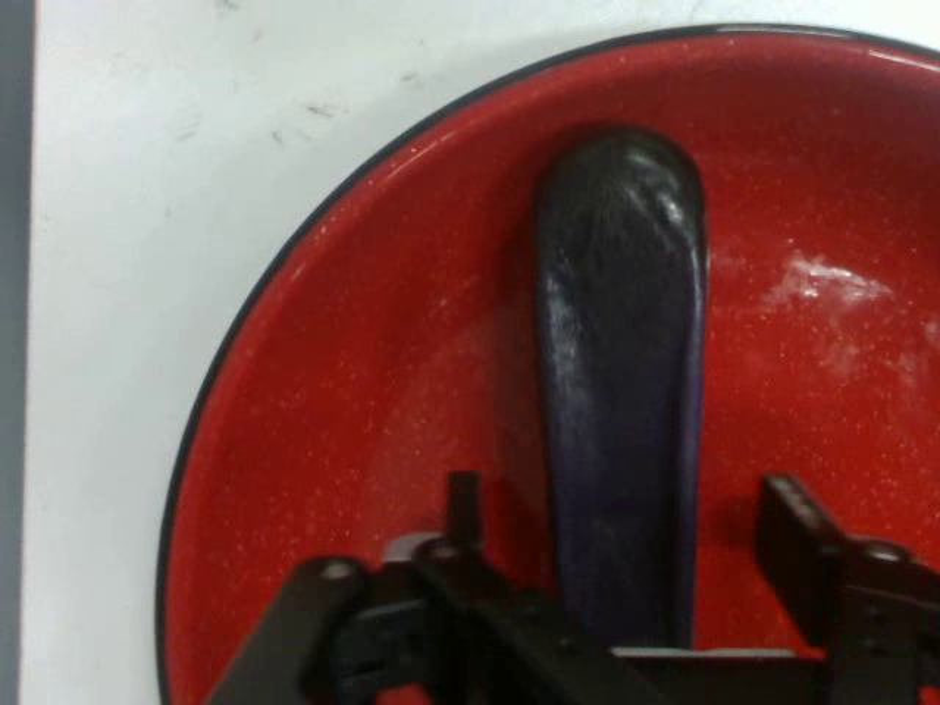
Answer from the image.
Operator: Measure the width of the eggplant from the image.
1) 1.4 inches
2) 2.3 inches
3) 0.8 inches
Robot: 1)
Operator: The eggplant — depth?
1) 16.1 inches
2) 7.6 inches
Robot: 2)
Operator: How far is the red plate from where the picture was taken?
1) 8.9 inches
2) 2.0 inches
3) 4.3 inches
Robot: 1)
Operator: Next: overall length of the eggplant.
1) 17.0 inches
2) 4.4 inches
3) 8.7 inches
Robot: 2)
